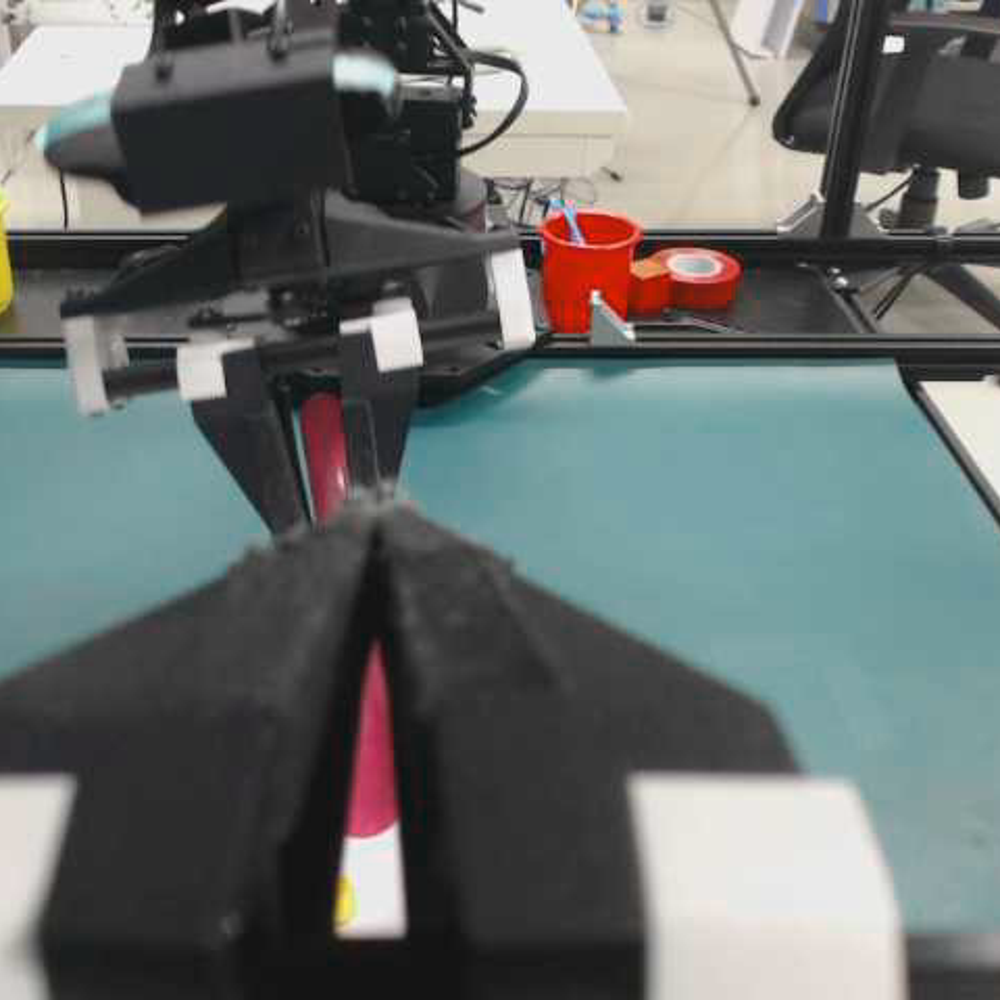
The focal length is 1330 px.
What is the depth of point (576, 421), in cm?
74.0
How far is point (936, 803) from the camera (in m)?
0.51
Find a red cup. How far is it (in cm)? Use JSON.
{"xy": [590, 263], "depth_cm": 82.5}
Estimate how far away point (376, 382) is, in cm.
39.0
